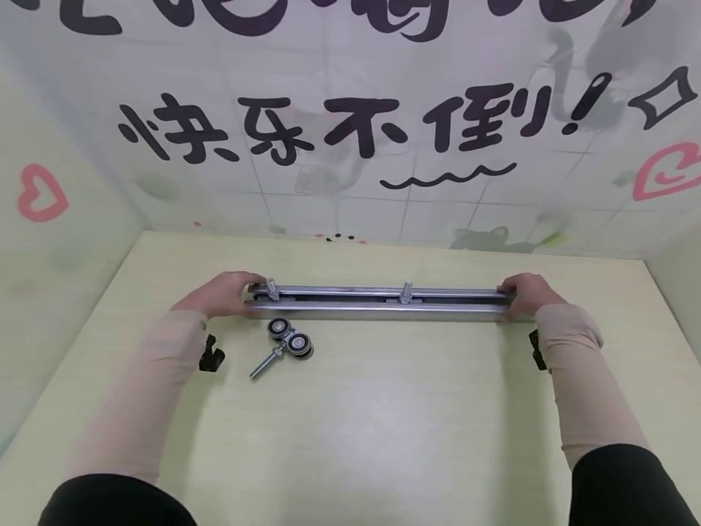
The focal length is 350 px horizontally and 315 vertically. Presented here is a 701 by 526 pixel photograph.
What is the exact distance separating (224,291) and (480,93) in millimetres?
421

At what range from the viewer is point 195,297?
1.539 feet

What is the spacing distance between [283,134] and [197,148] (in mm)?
132

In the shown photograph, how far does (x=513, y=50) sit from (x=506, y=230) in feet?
1.114

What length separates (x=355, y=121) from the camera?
0.452 meters

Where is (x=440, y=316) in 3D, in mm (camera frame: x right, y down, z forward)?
(152, 100, 579)

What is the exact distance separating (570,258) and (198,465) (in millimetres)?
716

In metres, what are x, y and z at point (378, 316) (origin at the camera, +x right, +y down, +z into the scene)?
(0.047, 0.098, 0.578)

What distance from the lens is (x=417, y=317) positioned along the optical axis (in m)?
0.578

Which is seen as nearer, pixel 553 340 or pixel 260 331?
pixel 553 340

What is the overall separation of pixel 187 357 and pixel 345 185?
1.123 feet

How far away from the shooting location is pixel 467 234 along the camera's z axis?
25.30 inches

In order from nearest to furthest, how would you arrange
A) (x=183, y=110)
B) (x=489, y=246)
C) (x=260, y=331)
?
(x=183, y=110)
(x=260, y=331)
(x=489, y=246)

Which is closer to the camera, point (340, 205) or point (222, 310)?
point (222, 310)

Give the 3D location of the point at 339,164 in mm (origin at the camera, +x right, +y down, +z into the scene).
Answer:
(-15, -162, 519)

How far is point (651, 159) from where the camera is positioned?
1.551 feet

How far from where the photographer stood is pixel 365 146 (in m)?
0.484

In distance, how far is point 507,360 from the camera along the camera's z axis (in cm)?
55.5

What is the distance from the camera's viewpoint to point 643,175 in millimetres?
497

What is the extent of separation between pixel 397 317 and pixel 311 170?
0.292 meters

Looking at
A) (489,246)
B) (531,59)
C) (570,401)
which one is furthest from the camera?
(489,246)

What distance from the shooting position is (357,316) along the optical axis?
1.896ft

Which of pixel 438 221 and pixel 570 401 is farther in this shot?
pixel 438 221
